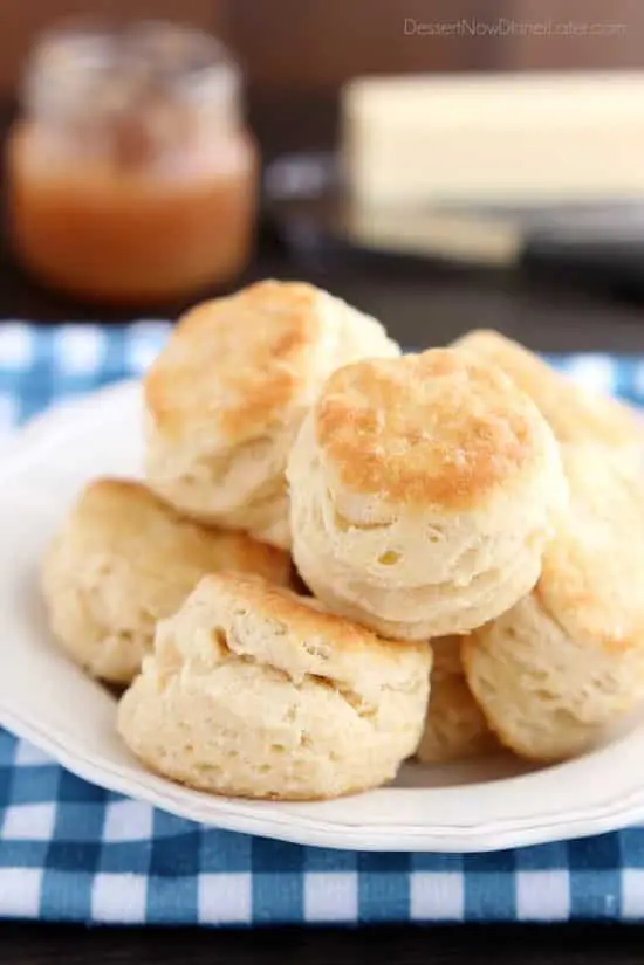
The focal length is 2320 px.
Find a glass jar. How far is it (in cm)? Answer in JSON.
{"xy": [131, 165], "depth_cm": 61.2}
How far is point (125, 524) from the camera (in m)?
0.413
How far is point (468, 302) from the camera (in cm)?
61.8
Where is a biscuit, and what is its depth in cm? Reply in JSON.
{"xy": [273, 696], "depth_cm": 37.7}
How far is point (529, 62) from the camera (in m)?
0.744
